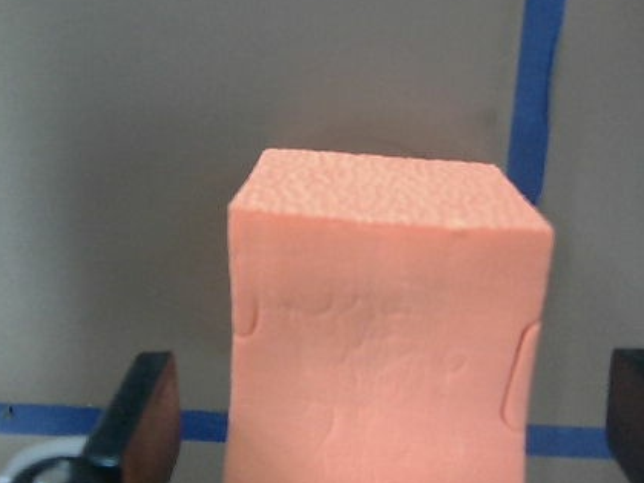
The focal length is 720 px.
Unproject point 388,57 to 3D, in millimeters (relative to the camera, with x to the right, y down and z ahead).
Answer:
(17, -46, 175)

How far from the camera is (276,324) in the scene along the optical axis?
134mm

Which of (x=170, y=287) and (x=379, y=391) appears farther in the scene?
(x=170, y=287)

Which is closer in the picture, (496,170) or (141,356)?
(141,356)

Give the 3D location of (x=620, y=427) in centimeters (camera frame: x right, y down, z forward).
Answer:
(5.8, 3.6, 14.0)

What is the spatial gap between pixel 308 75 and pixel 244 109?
0.018 m

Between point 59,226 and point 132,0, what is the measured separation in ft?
0.205

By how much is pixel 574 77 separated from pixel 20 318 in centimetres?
16.0

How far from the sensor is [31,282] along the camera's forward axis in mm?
198

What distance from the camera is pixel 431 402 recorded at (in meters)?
0.136

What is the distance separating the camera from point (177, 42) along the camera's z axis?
177 millimetres

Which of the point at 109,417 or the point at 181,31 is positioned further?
the point at 181,31

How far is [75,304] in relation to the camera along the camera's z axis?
0.199 m

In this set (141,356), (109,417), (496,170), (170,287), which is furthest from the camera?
(170,287)

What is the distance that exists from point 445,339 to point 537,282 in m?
0.020

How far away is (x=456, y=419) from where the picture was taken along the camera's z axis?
0.137 metres

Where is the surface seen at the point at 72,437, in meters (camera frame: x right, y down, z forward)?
(-0.071, 0.056, 0.211)

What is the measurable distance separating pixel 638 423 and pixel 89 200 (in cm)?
13.9

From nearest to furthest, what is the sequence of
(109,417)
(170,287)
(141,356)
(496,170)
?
(109,417) → (141,356) → (496,170) → (170,287)

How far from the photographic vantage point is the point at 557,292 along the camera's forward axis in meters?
0.192

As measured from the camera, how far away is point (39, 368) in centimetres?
20.6

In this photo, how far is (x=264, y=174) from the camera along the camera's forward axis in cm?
15.7
